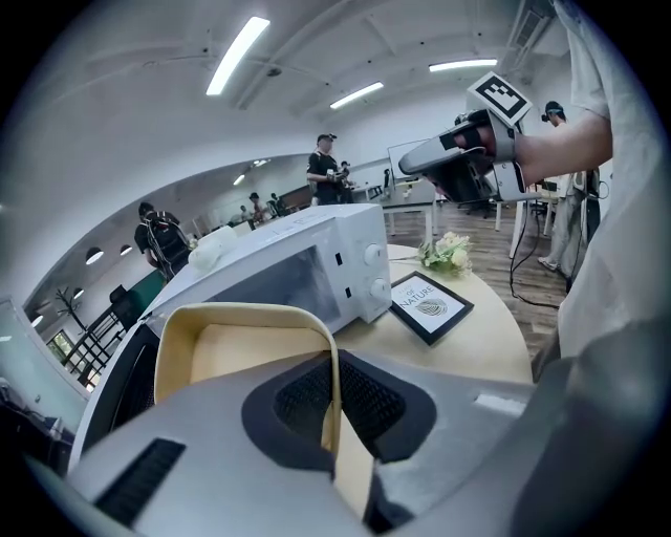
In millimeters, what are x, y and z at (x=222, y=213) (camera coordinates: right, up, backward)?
(-2929, 1506, -3562)

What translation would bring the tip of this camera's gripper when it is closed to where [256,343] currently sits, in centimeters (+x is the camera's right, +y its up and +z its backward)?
(-7.6, -1.1, -1.4)

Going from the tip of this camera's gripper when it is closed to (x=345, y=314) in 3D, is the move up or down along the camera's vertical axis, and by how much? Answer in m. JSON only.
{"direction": "down", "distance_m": 0.042}

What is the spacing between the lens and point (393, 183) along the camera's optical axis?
437.0cm

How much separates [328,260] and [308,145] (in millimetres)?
5096

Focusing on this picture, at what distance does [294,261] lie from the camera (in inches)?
19.50

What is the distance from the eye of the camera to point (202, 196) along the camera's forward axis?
3108mm

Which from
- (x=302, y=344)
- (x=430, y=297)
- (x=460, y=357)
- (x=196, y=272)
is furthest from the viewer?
(x=430, y=297)

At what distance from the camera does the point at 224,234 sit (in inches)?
9.69

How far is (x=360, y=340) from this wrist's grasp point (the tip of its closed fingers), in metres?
0.241

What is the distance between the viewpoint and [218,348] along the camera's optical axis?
12.2cm

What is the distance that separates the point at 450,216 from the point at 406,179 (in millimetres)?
2024

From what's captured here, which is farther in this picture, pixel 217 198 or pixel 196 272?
pixel 217 198

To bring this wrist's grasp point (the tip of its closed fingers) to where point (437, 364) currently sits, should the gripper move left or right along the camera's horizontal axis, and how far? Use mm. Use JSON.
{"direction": "right", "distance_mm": 179}

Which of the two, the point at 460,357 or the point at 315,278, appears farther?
the point at 315,278

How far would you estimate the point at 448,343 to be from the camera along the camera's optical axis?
254 millimetres

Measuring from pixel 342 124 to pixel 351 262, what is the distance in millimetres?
6070

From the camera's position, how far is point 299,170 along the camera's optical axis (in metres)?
4.979

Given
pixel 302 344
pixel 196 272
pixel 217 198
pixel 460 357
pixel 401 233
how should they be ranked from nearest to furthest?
pixel 302 344, pixel 196 272, pixel 460 357, pixel 401 233, pixel 217 198

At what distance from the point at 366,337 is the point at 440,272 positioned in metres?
0.305

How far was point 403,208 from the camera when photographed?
1.343m

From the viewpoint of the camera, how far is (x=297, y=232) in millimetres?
224

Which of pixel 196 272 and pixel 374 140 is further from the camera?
pixel 374 140

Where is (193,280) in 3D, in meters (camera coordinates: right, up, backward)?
(-0.203, -0.015, -0.185)

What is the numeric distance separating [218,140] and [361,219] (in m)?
3.856

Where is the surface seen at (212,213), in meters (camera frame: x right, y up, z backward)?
(-3.114, 1.462, -3.360)

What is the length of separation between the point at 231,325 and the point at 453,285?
0.484 metres
